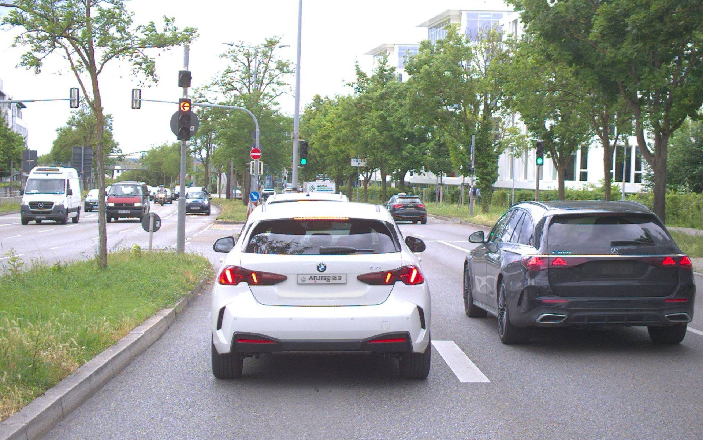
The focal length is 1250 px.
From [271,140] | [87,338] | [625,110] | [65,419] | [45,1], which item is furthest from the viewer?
[271,140]

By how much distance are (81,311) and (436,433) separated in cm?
639

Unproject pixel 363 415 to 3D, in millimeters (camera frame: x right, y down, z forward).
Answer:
(97, 1393, 8785)

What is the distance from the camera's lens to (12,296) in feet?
50.0

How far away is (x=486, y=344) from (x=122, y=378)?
4.26 meters

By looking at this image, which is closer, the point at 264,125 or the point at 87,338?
the point at 87,338

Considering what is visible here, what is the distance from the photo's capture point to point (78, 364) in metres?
9.77

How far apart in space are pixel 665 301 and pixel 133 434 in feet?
17.6

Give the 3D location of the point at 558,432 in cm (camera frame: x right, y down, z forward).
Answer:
(138, 142, 831)

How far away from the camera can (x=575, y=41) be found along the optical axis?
1415 inches

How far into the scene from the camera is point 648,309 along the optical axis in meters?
11.3

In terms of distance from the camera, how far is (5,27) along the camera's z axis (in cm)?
1725

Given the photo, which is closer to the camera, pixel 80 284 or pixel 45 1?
pixel 80 284

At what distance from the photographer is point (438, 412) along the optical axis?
363 inches

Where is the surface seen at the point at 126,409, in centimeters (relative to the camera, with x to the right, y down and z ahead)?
(-160, 138, 901)

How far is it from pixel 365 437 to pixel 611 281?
12.7ft

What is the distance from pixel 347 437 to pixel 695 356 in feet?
17.9

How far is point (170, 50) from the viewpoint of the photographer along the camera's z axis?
19119 millimetres

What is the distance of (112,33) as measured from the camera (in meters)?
19.3

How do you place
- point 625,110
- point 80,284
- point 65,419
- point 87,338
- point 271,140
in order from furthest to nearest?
point 271,140 → point 625,110 → point 80,284 → point 87,338 → point 65,419

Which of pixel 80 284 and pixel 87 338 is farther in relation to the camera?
pixel 80 284

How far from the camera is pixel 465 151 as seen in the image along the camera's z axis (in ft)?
253

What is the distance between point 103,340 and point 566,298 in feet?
13.8
